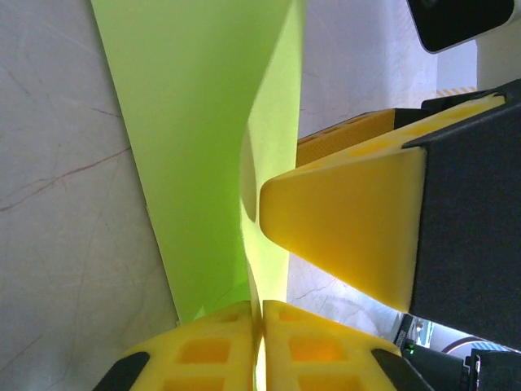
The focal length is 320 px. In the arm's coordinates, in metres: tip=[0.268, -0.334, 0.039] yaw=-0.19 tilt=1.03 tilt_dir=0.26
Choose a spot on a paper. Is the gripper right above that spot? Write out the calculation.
Paper: at (192, 64)
Going straight down, the gripper lands at: (210, 303)
Error right in the picture: about -0.007 m
Error up in the picture: about 0.073 m
Picture right, in the arm's axes = (cos(yaw), sin(yaw)) = (cos(-0.19), sin(-0.19)) = (0.982, -0.189)
Picture up, in the arm's axes = (-sin(yaw), cos(yaw)) = (0.189, 0.982)
Move = error right * picture right + error up * picture up = -0.007 * (0.982, -0.189) + 0.073 * (0.189, 0.982) = (0.007, 0.073) m
New position = tip + move = (0.268, -0.334) + (0.007, 0.073) = (0.275, -0.261) m
Length of the move = sqrt(0.007^2 + 0.073^2) = 0.073 m
Lined up (within 0.02 m)? 0.073 >= 0.02, so no
